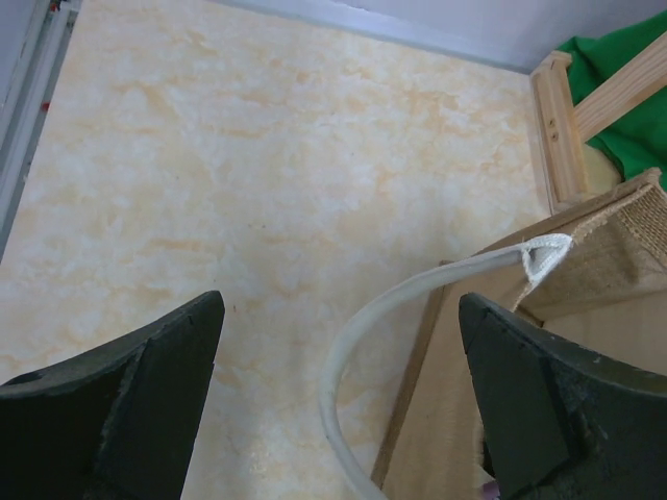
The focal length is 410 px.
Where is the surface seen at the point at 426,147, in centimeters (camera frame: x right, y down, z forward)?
(11.2, -13.2, 51.9)

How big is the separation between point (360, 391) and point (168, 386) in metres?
0.327

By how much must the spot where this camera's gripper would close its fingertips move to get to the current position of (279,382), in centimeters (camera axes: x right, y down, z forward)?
(-5.8, 10.8, 24.1)

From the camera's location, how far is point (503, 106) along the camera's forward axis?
57.4 centimetres

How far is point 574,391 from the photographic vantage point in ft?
0.249

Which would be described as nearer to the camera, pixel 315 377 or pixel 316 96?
pixel 315 377

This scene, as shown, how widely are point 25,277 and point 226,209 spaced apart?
190mm

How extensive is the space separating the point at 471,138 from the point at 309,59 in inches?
9.29

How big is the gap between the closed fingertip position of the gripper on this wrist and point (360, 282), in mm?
293

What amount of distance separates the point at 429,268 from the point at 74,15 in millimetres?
509

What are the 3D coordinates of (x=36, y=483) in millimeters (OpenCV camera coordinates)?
(-48, 37, 64)

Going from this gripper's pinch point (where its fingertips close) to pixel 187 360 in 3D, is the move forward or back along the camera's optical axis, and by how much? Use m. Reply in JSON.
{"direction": "back", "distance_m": 0.033}

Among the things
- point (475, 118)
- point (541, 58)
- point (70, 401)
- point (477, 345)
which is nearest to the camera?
point (70, 401)

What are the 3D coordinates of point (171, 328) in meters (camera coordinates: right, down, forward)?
(-0.044, 0.021, 0.107)

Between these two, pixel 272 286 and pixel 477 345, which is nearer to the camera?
pixel 477 345

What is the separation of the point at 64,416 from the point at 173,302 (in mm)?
344

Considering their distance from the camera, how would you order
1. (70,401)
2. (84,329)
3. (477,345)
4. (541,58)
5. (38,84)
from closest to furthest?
(70,401)
(477,345)
(84,329)
(38,84)
(541,58)

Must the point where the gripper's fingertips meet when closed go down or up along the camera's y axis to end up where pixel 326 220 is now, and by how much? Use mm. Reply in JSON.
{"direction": "up", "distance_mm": 53}

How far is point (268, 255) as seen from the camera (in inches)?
16.76

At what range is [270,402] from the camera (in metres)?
0.383

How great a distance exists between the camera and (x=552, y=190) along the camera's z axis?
0.536 meters

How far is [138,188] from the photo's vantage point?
415 millimetres

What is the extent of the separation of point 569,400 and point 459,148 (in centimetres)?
49.5

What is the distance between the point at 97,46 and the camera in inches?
17.86

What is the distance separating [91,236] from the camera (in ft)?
1.277

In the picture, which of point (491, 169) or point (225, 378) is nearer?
point (225, 378)

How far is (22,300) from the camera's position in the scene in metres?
0.359
